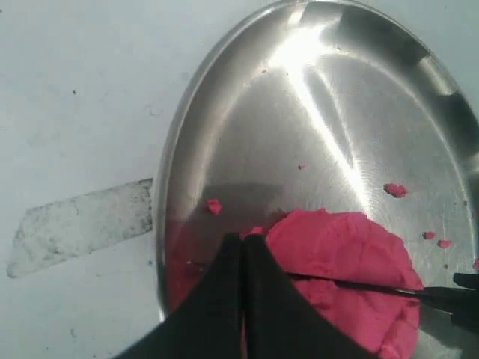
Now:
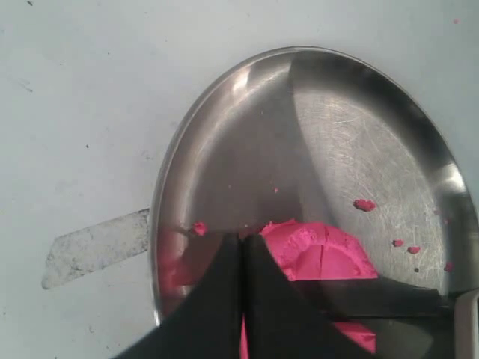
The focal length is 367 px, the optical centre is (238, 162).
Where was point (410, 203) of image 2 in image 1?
[441, 191]
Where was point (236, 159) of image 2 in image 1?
[258, 126]
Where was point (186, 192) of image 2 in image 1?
[200, 161]
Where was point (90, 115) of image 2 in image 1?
[79, 52]
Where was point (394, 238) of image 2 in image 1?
[425, 230]
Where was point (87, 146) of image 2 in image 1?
[74, 91]
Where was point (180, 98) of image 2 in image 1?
[194, 44]
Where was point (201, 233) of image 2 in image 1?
[216, 213]
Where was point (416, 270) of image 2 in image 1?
[446, 266]
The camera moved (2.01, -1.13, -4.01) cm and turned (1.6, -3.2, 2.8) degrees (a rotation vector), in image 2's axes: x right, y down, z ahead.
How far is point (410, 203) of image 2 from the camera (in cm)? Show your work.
Match in image 1: (441, 191)
Lens distortion: small
Without the rotation = (441, 191) rotated by (-1.6, 3.2, -2.8) degrees = (471, 192)
Shift in x = 471 − 410 = 61 px
Pixels from centre = 471 − 238 = 233 px
Depth = (focal length × move right − pixels from centre × move ahead) / shift = (367 × 2.01 − 233 × (-4.01)) / 61 = (737.67 − (-934.33)) / 61 = 1672 / 61 = 27.4 cm
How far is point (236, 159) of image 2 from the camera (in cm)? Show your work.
Match in image 1: (258, 126)
Lens distortion: small
Without the rotation = (258, 126) rotated by (-1.6, 3.2, -2.8) degrees = (277, 135)
Shift in x = 277 − 236 = 41 px
Pixels from centre = 277 − 238 = 39 px
Depth = (focal length × move right − pixels from centre × move ahead) / shift = (367 × 2.01 − 39 × (-4.01)) / 41 = (737.67 − (-156.39)) / 41 = 894.06 / 41 = 21.8 cm
